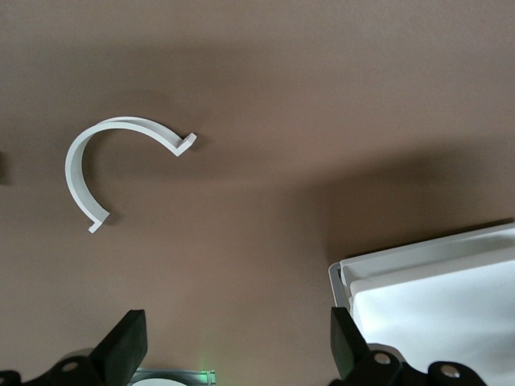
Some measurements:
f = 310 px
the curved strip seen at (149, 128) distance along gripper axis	196 mm.
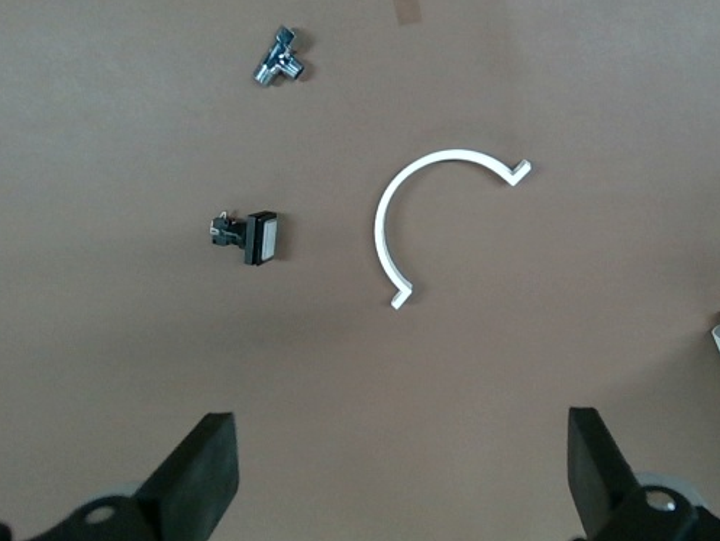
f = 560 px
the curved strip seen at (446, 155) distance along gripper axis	400 mm.
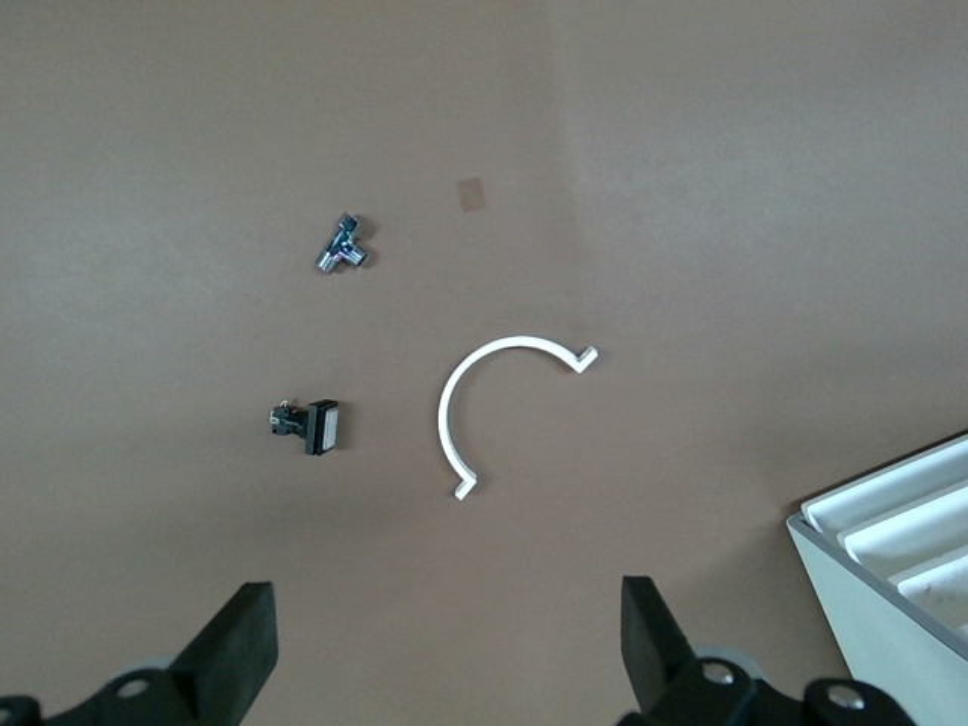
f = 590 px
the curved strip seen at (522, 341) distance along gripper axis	414 mm.
